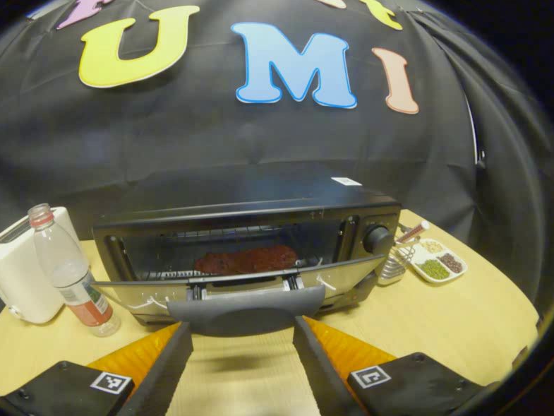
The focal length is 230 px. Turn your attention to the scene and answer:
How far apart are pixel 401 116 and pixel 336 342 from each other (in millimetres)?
876

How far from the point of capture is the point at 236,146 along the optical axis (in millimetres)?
564

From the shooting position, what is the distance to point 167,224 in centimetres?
17.3

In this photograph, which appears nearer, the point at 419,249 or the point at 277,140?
the point at 419,249

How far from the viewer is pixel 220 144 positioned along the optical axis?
55.0 cm

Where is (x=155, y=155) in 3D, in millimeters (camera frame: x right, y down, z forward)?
(-302, -161, 502)

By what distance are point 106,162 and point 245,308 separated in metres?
0.572

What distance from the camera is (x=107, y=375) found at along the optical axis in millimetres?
46

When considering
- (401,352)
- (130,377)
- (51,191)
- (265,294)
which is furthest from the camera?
(51,191)

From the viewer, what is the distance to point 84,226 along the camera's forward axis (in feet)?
1.584

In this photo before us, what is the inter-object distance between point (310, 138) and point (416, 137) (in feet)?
1.653

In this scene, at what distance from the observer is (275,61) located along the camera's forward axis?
0.510m

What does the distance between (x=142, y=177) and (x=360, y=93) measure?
28.41 inches

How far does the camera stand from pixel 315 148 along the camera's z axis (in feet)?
2.064

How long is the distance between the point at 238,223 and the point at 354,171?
23.85 inches

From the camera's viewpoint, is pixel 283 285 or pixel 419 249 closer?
pixel 283 285

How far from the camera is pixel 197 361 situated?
0.655 feet

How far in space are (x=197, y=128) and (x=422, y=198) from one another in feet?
3.095

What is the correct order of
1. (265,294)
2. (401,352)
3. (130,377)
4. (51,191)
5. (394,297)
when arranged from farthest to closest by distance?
(51,191) → (394,297) → (401,352) → (265,294) → (130,377)

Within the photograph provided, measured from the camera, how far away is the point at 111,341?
7.81 inches

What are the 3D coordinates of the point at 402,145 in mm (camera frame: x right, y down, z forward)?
(483, -268, 729)

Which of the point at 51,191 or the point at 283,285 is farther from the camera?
the point at 51,191

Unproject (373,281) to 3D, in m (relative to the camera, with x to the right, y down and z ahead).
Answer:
(0.134, 0.106, 0.269)
